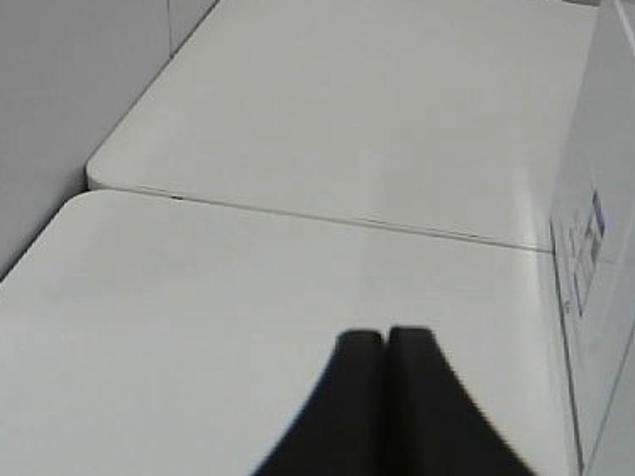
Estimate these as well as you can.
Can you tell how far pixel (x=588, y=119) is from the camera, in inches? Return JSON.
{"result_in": 19.6}

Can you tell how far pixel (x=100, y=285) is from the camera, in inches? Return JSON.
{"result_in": 20.8}

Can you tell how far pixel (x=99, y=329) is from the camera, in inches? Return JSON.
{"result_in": 19.6}

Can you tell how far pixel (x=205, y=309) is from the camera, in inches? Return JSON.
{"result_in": 20.2}

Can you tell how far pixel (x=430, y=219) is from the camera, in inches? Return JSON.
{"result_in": 23.6}

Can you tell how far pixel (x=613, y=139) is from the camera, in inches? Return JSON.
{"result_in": 16.6}

